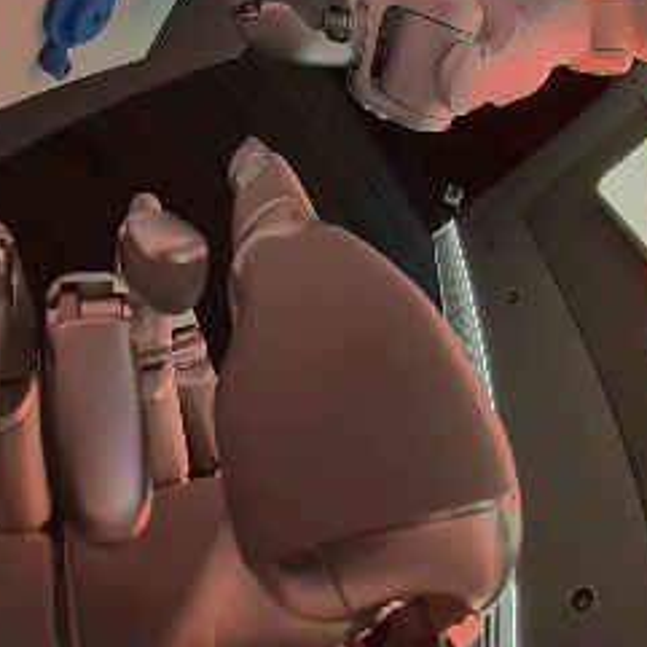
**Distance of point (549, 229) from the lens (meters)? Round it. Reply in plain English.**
Roughly 2.1 m from the viewpoint.

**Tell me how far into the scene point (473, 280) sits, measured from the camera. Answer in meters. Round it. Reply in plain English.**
It's about 2.4 m away.

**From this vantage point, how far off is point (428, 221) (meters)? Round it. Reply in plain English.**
Roughly 2.9 m.

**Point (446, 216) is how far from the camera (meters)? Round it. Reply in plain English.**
The depth is 2.9 m.

